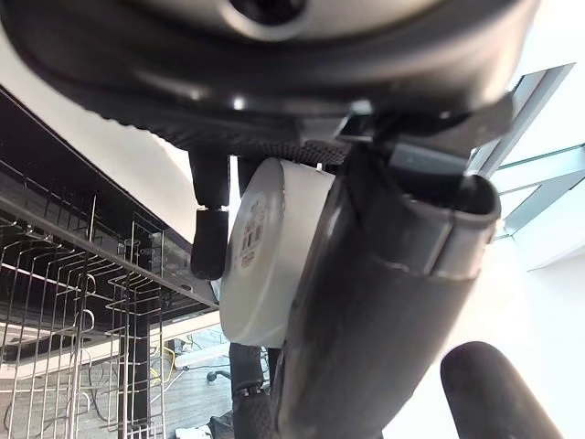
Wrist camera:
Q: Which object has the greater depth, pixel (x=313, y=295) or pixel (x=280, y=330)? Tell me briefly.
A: It would be pixel (x=280, y=330).
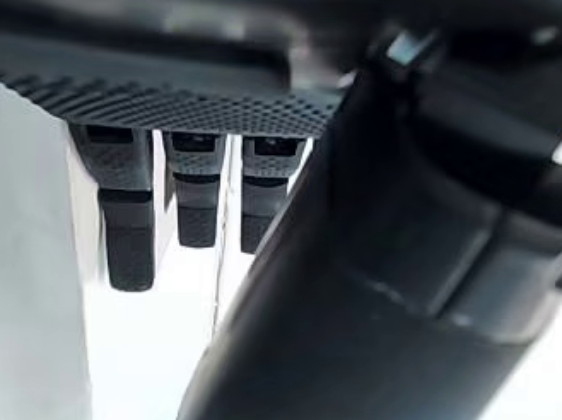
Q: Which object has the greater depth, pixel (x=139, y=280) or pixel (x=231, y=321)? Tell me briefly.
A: It would be pixel (x=139, y=280).
